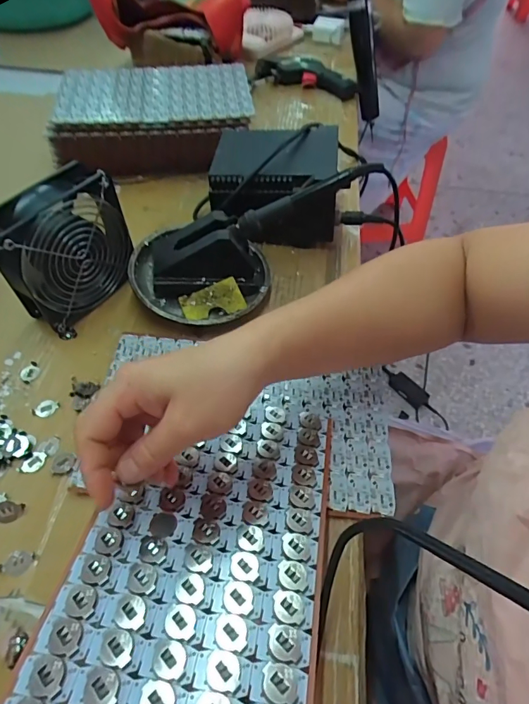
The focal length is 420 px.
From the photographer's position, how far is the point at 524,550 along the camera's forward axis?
0.648 ft

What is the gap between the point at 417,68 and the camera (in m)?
1.080

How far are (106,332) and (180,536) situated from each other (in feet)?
0.744

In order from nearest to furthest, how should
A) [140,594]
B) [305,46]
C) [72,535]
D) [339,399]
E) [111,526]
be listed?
[140,594] < [111,526] < [72,535] < [339,399] < [305,46]

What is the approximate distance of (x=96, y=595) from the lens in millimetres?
248

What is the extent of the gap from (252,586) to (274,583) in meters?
0.014

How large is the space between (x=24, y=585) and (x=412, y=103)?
4.368ft

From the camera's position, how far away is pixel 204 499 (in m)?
0.298

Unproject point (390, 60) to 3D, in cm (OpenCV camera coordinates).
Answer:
(31.9, -74.1, 107.0)

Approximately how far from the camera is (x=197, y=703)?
0.213m

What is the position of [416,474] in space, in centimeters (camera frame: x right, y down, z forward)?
(16.5, 13.3, 45.6)

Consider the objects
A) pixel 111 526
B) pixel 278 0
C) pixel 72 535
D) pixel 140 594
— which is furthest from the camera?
pixel 278 0

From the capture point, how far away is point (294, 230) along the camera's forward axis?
1.543ft

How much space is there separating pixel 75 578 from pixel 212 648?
0.093 meters

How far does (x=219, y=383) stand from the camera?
0.785ft

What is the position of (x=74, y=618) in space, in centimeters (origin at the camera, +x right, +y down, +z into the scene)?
(-10.7, 15.1, 23.9)

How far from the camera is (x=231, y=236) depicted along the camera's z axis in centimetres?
41.3

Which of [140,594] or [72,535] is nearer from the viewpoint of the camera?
[140,594]

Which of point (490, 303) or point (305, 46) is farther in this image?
point (305, 46)

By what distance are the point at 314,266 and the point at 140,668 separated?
39.7 cm

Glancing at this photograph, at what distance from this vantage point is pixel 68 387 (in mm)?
383

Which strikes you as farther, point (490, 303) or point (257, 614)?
point (490, 303)

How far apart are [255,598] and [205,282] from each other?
0.959 feet
